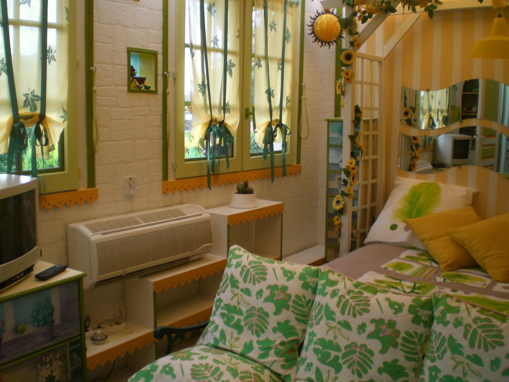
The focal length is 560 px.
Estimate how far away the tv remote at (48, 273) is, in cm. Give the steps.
Opposite edges: (37, 279), (65, 265)
True size ≈ 12.1 cm
Apparent size = √((65 - 37)² + (279 - 265)²) = 31 px
Distance from the camera = focal length · true size / apparent size = 560 · 12.1 / 31 = 218.6 cm
